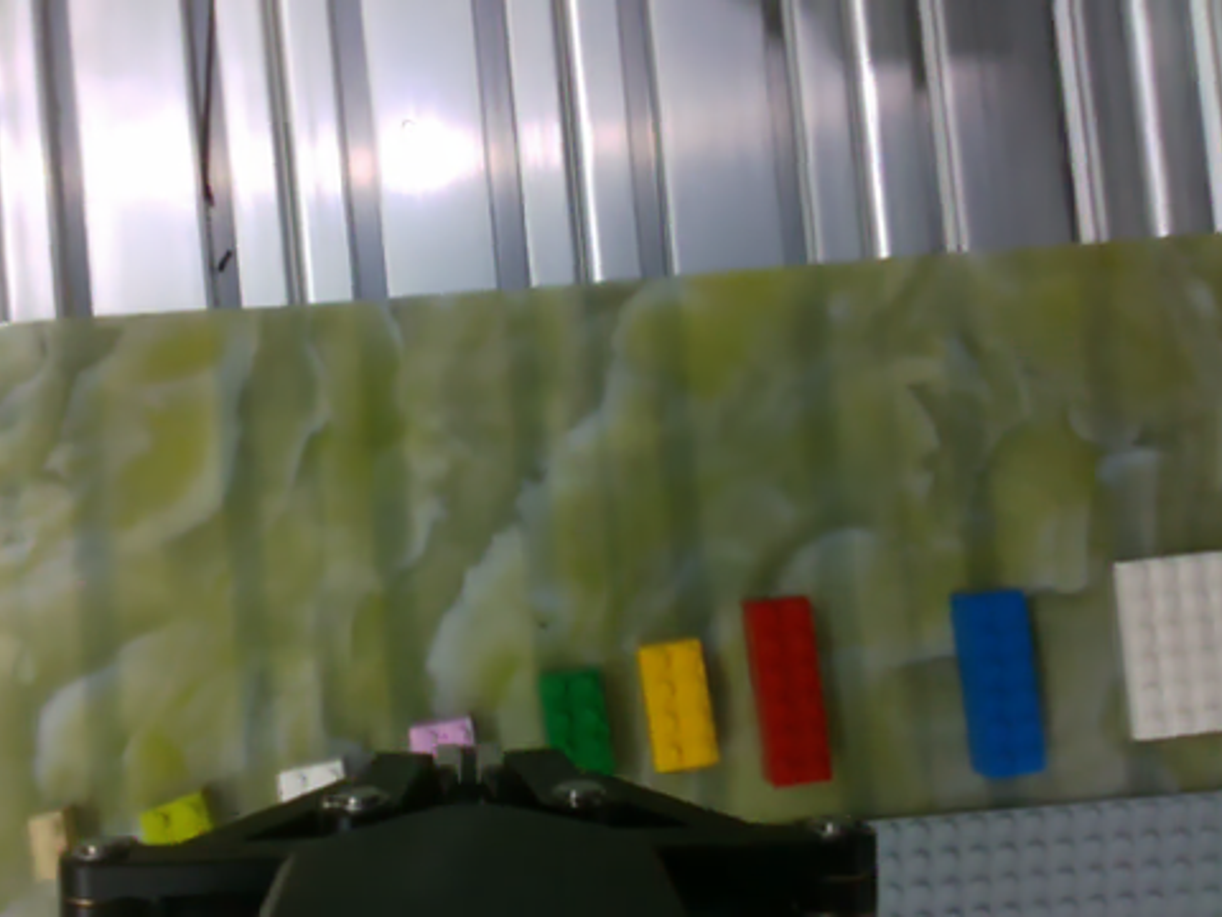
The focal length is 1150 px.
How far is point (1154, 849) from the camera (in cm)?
31.3
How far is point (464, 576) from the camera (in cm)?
31.1
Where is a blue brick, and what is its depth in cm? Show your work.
Position in the image: (989, 612)
Edges: (987, 593), (1012, 775)
Size in pixels = sqrt((1012 - 987)^2 + (775 - 593)^2) = 184 px
Actual size ≈ 4.8 cm
Distance from the camera = focal length * actual size / size in pixels = 1150 * 4.8 / 184 = 30.0 cm
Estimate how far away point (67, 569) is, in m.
0.307
